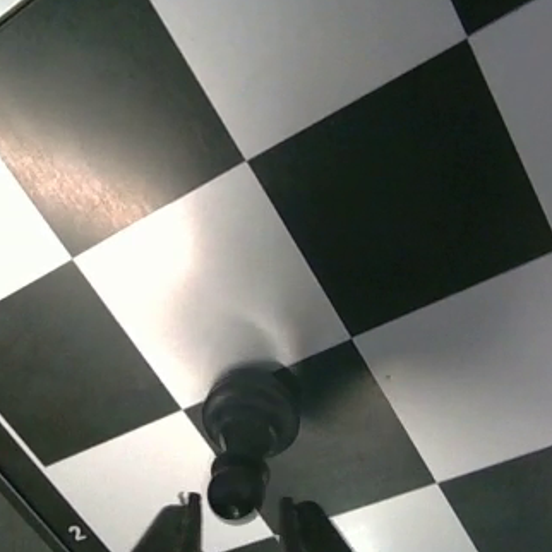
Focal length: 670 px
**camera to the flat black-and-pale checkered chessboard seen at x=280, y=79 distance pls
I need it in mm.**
87 mm

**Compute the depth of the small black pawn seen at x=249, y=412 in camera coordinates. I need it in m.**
0.10 m

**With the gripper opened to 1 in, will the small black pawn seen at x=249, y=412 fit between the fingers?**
yes

